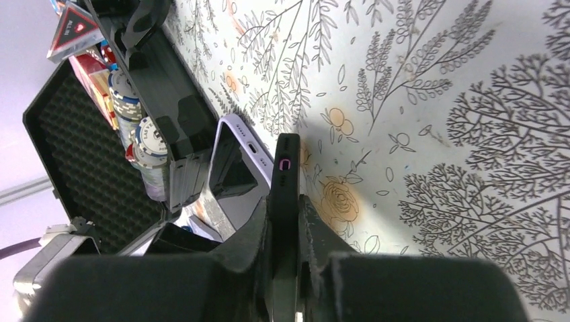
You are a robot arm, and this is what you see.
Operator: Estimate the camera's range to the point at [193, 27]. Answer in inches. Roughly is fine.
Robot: about 9 in
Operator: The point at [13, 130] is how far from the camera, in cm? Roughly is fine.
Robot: about 63 cm
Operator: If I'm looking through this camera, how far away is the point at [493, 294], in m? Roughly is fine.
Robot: about 0.03 m
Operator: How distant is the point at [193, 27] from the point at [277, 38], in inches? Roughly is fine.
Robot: about 4 in
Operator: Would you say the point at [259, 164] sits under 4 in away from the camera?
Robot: no
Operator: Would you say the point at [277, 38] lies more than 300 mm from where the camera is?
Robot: no
